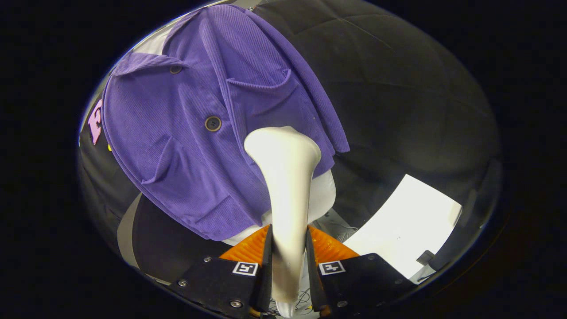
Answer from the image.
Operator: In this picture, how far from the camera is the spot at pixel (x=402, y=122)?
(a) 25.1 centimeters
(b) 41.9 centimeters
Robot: b
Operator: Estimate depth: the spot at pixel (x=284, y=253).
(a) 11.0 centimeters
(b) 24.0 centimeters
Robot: a
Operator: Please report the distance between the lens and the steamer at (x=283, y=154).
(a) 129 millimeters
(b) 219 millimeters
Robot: a
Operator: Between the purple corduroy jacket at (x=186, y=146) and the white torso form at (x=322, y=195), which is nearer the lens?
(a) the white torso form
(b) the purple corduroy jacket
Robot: b
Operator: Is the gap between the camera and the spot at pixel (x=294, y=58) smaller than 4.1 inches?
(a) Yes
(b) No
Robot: b
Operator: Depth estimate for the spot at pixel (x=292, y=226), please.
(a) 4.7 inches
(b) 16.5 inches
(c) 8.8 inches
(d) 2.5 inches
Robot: a
